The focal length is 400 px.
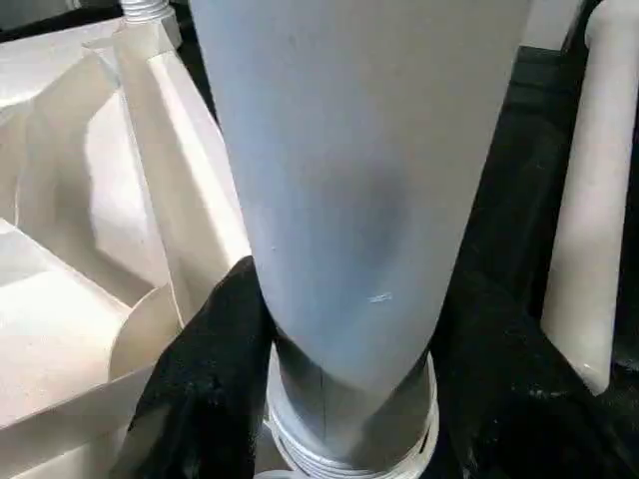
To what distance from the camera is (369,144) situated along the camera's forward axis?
4.6cm

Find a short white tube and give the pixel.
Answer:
[599, 200]
